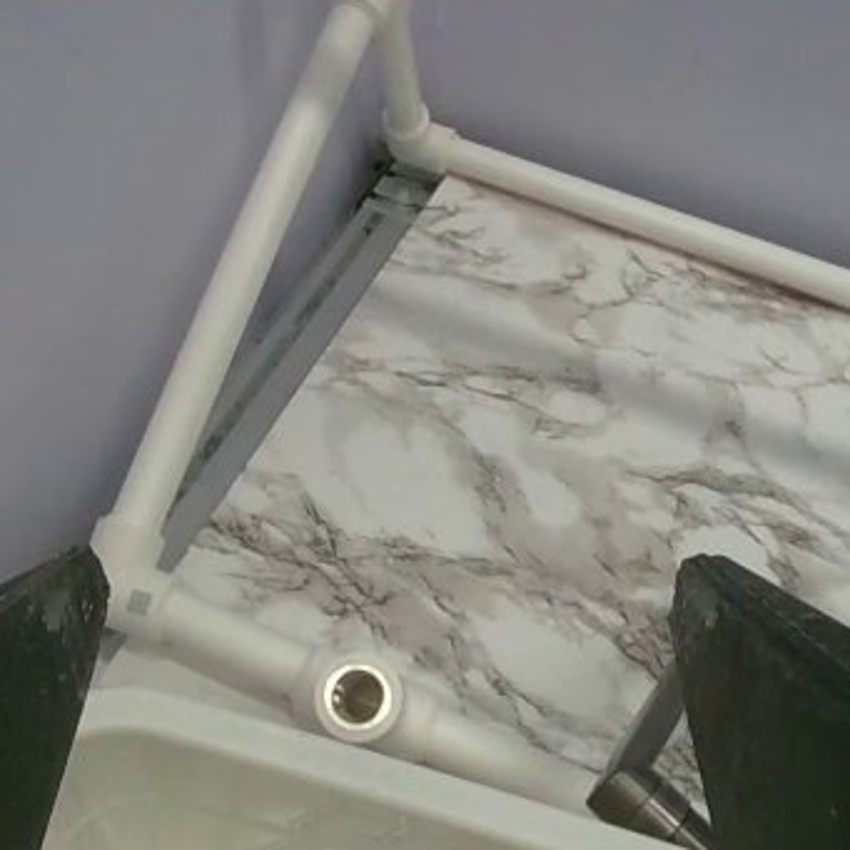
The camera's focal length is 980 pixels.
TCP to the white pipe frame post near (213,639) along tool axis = 147 millimeters
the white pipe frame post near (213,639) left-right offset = left by 96 millimeters
